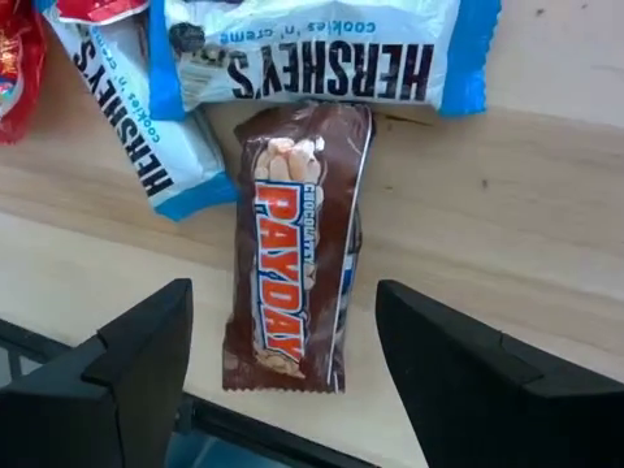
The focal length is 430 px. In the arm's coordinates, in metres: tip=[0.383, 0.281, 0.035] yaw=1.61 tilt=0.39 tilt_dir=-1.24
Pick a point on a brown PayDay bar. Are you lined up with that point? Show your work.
Brown PayDay bar: at (297, 261)
Where the gripper would land: (307, 279)
Error right in the image ~ -0.004 m
Error up in the image ~ 0.005 m
Image right, in the arm's axes = (cos(yaw), sin(yaw)) = (cos(1.61), sin(1.61)) = (-0.039, 0.999)
Image up, in the arm's axes = (-sin(yaw), cos(yaw)) = (-0.999, -0.039)
Move = error right * image right + error up * image up = -0.004 * (-0.039, 0.999) + 0.005 * (-0.999, -0.039) = (-0.005, -0.004) m
Target = tip + move = (0.383, 0.281) + (-0.005, -0.004) = (0.378, 0.277) m
Length of the move = sqrt((-0.005)**2 + (-0.004)**2) = 0.006 m
Lined up (within 0.02 m)? 0.006 < 0.02, so yes
